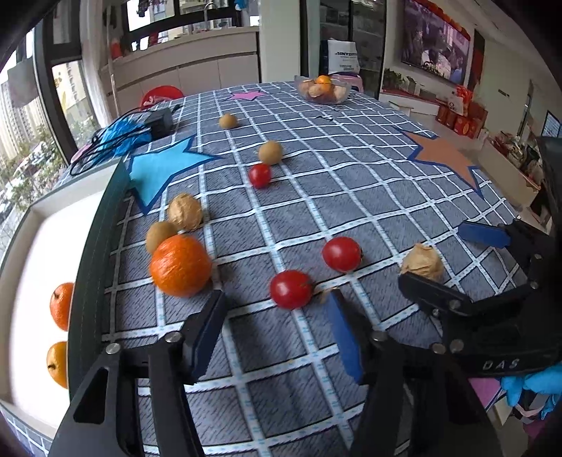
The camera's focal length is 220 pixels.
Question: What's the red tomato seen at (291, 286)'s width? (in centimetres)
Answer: Maybe 2.4 centimetres.

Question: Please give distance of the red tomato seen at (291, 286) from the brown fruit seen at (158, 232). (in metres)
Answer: 0.097 metres or so.

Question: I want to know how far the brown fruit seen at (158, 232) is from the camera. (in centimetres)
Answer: About 13.5 centimetres from the camera.

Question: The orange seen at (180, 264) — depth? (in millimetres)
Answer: Close to 110 millimetres.

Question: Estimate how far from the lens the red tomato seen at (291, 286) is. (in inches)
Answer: Estimated at 4.4 inches.

